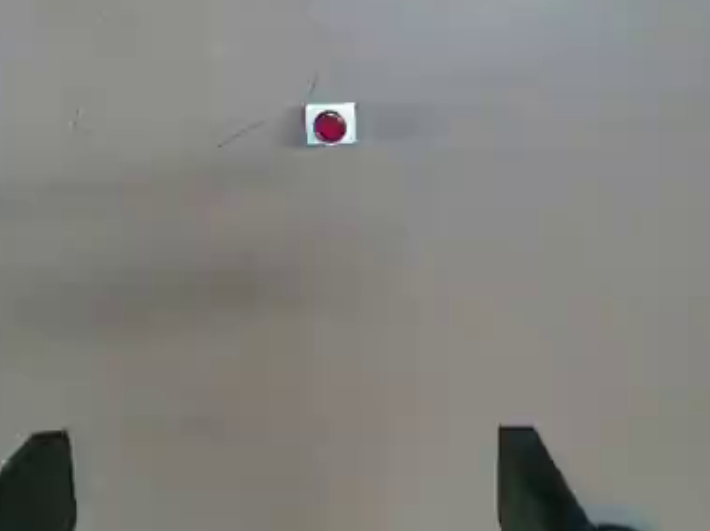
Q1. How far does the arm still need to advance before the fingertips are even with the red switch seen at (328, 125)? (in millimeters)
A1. 367 mm

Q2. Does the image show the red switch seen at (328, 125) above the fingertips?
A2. yes

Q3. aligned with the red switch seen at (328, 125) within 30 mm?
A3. no

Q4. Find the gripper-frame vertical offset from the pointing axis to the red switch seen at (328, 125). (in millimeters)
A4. 51 mm up

